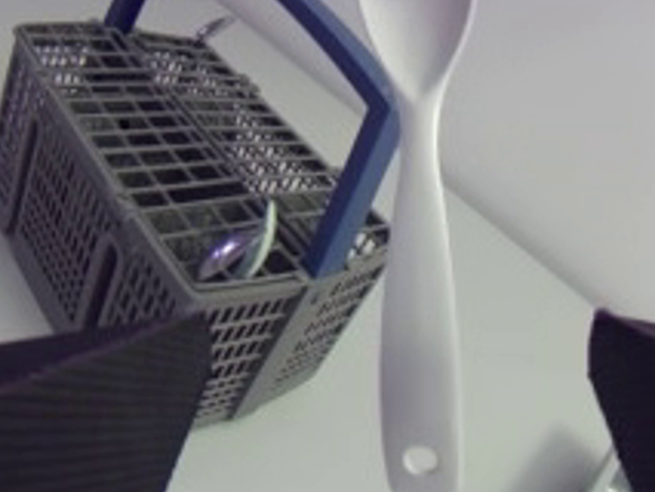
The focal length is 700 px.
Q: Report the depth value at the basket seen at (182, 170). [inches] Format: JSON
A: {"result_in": 13.1}
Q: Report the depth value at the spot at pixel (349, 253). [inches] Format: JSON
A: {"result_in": 12.7}
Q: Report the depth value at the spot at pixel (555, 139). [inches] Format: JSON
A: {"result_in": 27.2}
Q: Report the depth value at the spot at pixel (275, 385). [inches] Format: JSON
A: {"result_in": 15.1}
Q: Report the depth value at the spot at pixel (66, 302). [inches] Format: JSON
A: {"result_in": 13.5}
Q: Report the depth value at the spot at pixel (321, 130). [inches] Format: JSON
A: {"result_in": 28.8}
